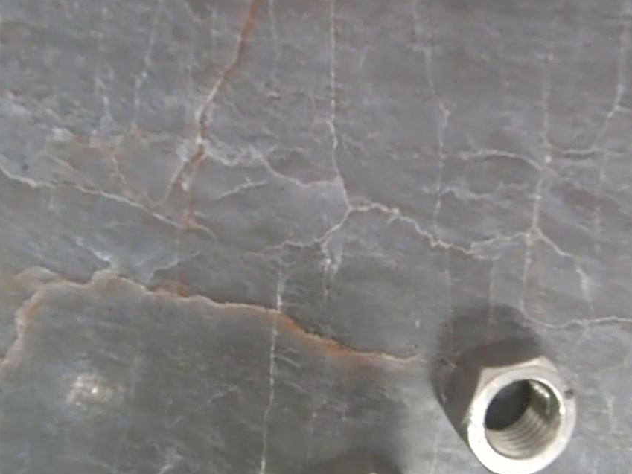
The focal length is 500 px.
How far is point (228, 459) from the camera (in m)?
0.111
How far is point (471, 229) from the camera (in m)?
0.108
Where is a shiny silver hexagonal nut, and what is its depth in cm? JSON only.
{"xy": [511, 406], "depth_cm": 11.4}
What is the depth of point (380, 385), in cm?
11.2
